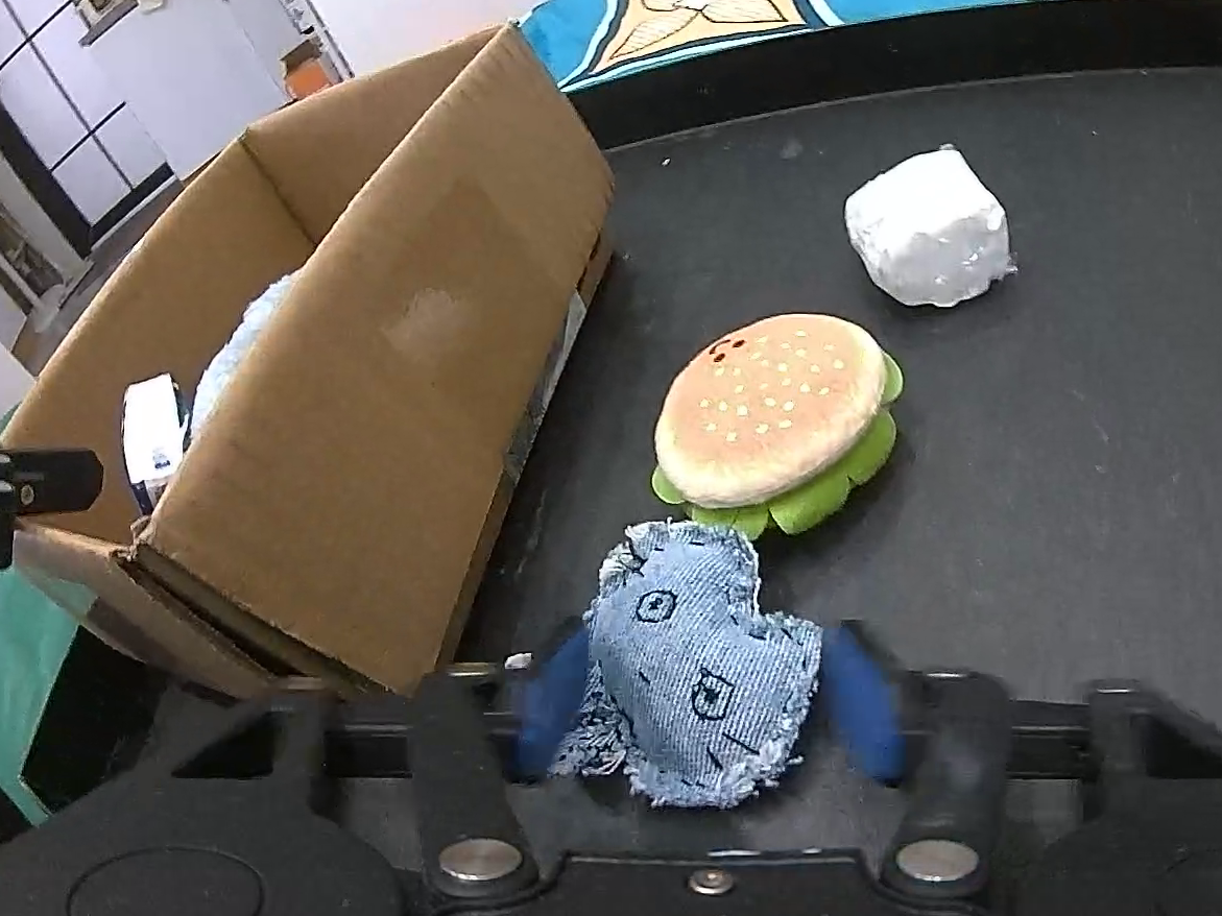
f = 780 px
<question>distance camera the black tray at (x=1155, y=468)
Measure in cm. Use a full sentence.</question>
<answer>In camera coordinates, the black tray at (x=1155, y=468) has a depth of 16.4 cm.</answer>
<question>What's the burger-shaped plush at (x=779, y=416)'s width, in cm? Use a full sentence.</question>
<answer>The real-world width of the burger-shaped plush at (x=779, y=416) is close to 5.5 cm.</answer>
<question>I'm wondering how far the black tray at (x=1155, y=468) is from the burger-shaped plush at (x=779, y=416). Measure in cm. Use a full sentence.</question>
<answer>A straight line from the burger-shaped plush at (x=779, y=416) to the black tray at (x=1155, y=468) would be 9.2 cm long.</answer>
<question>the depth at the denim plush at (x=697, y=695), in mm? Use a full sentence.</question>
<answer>Measured from the camera, the denim plush at (x=697, y=695) is 147 mm away.</answer>
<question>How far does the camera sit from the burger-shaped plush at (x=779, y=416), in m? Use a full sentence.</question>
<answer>Relative to the camera, the burger-shaped plush at (x=779, y=416) sits at a depth of 0.171 m.</answer>
